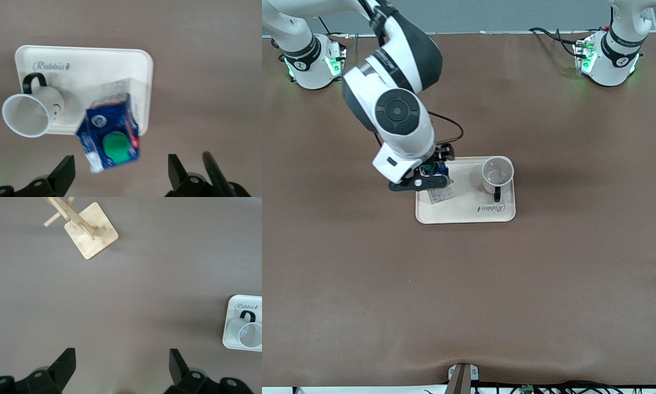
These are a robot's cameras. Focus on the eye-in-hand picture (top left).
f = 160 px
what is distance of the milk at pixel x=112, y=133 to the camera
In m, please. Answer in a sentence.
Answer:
It's roughly 0.202 metres from the lens.
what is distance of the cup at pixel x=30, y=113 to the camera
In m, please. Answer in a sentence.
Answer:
It's roughly 0.363 metres from the lens.
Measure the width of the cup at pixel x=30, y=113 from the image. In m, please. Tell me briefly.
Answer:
Approximately 0.081 metres.
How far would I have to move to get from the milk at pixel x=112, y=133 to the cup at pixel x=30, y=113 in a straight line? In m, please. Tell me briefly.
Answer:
Around 0.265 metres.
